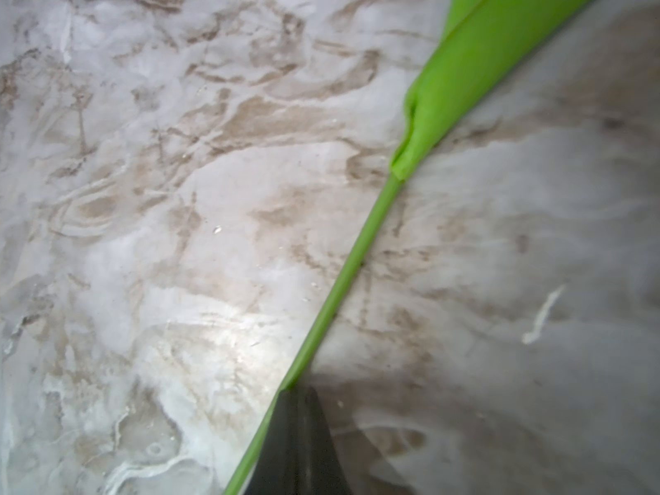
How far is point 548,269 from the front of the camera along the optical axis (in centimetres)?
8.4

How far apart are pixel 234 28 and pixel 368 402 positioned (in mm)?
145

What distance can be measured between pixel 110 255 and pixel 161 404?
0.069m

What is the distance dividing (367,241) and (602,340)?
0.212ft

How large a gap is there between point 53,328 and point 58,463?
0.062 m

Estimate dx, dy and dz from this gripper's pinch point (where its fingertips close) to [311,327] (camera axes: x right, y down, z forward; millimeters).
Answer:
(4, -24, 4)

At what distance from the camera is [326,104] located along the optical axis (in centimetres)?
10.2

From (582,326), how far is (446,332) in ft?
0.107

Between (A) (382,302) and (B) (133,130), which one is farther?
(B) (133,130)

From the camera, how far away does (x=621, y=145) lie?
8.2cm

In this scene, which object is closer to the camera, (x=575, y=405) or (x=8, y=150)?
(x=575, y=405)

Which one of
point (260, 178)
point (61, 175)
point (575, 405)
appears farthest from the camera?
point (61, 175)

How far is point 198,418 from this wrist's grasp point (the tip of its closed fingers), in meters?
0.047

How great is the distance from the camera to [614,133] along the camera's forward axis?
8.3 centimetres

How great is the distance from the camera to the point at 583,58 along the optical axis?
8.5cm

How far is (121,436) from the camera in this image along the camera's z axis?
11.6 cm

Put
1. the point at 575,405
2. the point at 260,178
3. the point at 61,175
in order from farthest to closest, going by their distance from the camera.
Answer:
the point at 61,175, the point at 260,178, the point at 575,405

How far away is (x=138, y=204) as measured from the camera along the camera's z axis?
0.120 metres

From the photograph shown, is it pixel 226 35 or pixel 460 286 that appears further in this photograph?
pixel 226 35

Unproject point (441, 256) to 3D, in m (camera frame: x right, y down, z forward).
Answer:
(0.034, 0.003, 0.090)

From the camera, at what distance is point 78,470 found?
4.74 inches

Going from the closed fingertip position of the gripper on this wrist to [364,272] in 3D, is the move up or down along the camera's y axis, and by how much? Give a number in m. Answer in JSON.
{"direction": "up", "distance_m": 0.042}

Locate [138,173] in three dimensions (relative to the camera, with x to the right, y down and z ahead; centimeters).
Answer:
(-9.1, -3.3, 12.1)

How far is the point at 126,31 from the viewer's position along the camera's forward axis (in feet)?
0.421

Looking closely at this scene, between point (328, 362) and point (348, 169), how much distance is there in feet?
0.206

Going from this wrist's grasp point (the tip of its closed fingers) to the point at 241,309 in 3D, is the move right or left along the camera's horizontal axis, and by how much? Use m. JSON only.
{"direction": "left", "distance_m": 0.025}

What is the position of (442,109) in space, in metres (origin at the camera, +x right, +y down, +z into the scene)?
(0.033, -0.039, 0.088)
